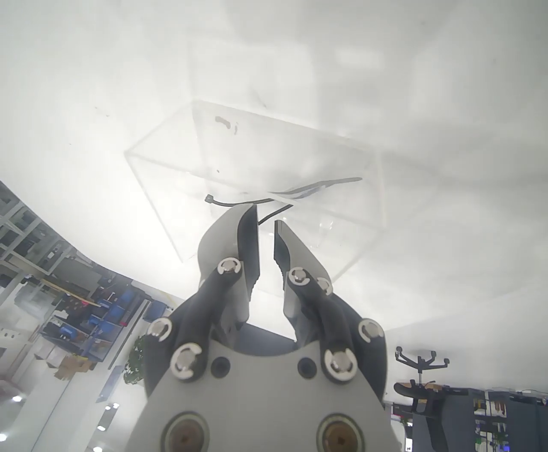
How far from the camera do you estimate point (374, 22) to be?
56 mm

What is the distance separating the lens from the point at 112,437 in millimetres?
3736

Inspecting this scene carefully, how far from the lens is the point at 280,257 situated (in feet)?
0.386

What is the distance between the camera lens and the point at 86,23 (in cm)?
7.8

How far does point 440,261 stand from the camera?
0.409 feet

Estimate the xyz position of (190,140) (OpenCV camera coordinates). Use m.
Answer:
(-0.043, -0.048, 0.114)

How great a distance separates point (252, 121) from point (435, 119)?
0.073 m

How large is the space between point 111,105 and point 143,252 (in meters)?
0.242

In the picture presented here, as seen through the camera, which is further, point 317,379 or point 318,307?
point 318,307

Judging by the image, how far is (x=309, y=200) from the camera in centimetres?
12.0

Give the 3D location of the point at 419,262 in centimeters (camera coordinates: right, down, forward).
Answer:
(10.1, 2.3, 13.1)

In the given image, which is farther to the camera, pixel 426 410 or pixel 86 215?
pixel 426 410

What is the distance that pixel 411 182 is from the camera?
0.092 m

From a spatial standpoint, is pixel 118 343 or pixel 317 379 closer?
pixel 317 379

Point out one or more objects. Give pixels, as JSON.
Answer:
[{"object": "clear box", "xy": [171, 188]}]

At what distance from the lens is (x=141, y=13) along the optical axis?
7.1cm

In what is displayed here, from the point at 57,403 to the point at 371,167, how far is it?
5978mm

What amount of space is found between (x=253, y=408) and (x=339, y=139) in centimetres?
9.8
